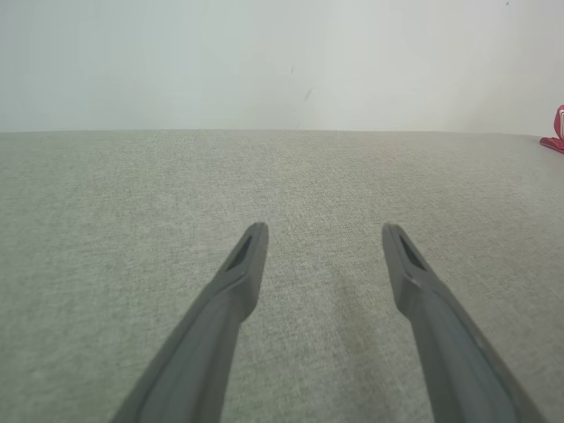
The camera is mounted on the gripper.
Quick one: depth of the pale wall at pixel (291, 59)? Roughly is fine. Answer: 42 cm
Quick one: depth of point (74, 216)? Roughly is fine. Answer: 14 cm
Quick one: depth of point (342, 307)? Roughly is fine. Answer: 11 cm
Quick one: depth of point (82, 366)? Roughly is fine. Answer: 9 cm
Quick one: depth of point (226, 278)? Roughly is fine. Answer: 8 cm
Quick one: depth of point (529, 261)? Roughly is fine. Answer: 15 cm
